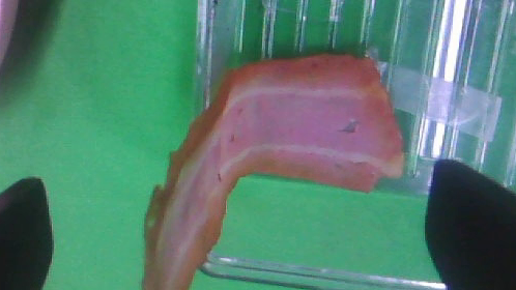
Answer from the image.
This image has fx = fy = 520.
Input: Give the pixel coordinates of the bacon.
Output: (301, 133)
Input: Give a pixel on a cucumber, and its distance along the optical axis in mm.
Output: not in frame
